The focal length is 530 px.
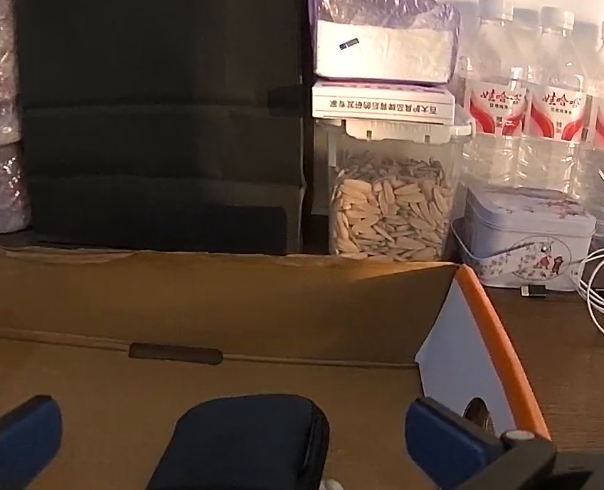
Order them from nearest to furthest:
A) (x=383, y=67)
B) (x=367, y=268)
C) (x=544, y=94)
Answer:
(x=367, y=268) → (x=383, y=67) → (x=544, y=94)

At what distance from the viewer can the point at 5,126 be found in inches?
16.86

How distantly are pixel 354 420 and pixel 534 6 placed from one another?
415mm

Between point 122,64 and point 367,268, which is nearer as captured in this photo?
point 367,268

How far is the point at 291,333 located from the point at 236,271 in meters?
0.050

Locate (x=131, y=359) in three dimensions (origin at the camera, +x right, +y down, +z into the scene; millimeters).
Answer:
(-103, 69, 304)

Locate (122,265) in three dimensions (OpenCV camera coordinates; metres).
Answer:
(-0.101, 0.011, 0.288)

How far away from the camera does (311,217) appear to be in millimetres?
444

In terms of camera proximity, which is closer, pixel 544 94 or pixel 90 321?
pixel 90 321

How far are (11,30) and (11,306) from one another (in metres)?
0.268

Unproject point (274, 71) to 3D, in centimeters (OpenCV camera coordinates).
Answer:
(-1.9, -13.0, 38.1)

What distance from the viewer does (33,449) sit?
0.326ft

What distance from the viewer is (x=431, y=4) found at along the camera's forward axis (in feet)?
1.099

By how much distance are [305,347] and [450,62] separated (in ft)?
0.729

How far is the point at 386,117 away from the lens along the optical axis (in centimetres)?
35.2

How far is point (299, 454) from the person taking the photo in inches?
7.76

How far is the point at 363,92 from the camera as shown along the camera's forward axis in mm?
346

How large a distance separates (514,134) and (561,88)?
6.7cm

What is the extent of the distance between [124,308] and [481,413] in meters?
0.207

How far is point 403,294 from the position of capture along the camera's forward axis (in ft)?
0.944

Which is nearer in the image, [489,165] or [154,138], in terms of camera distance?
[154,138]

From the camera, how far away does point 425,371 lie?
0.291 m

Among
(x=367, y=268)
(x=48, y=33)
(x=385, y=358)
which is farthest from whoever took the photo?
(x=48, y=33)
